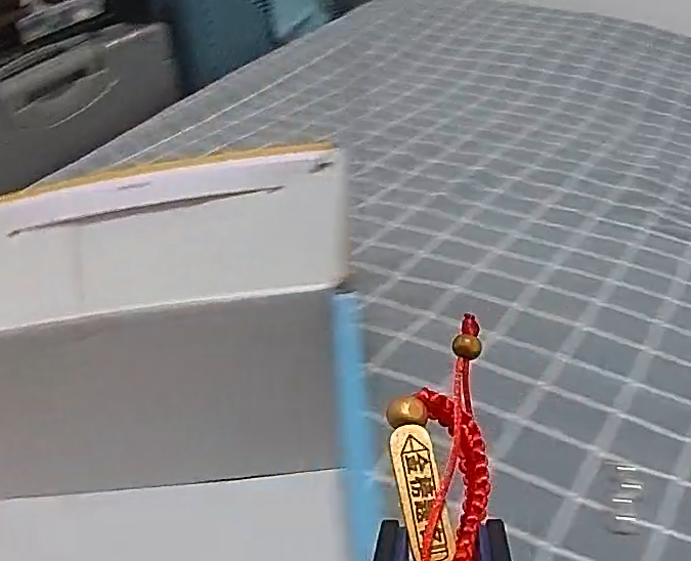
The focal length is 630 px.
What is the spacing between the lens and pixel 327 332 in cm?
27.6

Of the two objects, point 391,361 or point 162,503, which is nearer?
point 162,503

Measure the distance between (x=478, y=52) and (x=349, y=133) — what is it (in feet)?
1.09

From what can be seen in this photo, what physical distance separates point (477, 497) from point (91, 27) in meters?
1.03

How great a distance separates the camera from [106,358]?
0.28m

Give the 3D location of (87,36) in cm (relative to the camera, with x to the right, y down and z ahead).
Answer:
(-42.4, -40.4, 91.2)

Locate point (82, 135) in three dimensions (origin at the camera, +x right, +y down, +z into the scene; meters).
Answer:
(-0.397, -0.226, 0.877)

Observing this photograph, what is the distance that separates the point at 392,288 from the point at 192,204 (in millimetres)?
172

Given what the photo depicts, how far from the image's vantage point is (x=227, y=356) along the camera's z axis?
28.0cm

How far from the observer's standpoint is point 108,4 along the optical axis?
940 millimetres

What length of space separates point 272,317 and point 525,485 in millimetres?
161

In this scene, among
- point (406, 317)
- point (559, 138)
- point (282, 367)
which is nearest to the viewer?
point (282, 367)

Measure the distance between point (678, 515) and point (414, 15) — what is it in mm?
1037

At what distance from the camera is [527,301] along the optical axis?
0.45 meters

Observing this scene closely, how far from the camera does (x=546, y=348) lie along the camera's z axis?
0.41 metres

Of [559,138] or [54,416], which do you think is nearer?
[54,416]

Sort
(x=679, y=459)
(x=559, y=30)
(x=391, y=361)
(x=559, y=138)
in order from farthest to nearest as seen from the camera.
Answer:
1. (x=559, y=30)
2. (x=559, y=138)
3. (x=391, y=361)
4. (x=679, y=459)

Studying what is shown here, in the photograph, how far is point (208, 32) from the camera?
1.00 metres

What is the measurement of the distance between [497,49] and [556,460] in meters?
0.80

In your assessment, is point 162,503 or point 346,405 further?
point 162,503

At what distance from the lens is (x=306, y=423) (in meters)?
0.31

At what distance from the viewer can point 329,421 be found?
308 mm

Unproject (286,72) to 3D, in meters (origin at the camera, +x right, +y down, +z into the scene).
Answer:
(-0.101, -0.333, 0.969)
